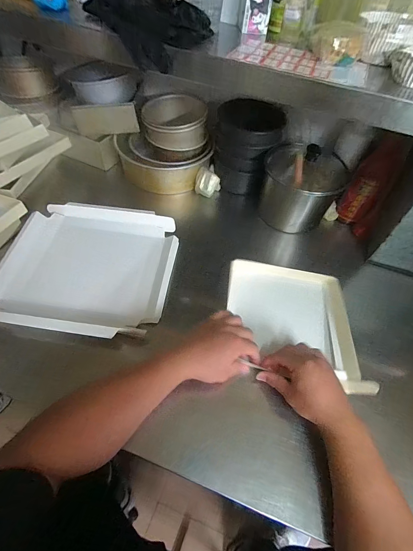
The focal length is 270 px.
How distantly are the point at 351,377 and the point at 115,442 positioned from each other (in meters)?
0.394

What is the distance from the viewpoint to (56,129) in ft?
2.609

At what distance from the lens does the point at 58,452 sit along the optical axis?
32.3 cm

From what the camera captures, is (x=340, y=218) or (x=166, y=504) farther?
(x=166, y=504)

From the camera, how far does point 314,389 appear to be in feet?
1.235

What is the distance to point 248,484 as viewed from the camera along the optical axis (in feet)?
1.221

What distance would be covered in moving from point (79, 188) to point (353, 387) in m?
0.842

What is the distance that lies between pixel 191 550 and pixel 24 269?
1041 millimetres

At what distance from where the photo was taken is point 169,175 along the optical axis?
2.414ft

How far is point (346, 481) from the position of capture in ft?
1.074

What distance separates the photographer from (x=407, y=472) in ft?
1.262

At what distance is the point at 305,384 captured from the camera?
1.266 feet

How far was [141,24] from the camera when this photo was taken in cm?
44.1

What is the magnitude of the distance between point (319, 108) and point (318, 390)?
2.058 ft

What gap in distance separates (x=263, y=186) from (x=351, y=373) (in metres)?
0.475

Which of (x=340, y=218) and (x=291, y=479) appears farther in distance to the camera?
(x=340, y=218)

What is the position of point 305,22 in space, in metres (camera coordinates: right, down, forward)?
(0.168, -0.424, 0.516)

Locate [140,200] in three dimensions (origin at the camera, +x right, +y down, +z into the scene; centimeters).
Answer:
(-19.5, -21.4, 83.2)

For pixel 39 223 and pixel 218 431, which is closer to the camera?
pixel 218 431

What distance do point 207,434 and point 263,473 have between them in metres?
0.099

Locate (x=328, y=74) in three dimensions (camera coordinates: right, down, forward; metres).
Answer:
(0.178, -0.287, 0.434)

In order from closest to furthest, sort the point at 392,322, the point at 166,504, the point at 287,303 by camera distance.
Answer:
the point at 287,303 < the point at 392,322 < the point at 166,504

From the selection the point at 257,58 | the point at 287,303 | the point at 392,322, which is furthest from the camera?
the point at 392,322
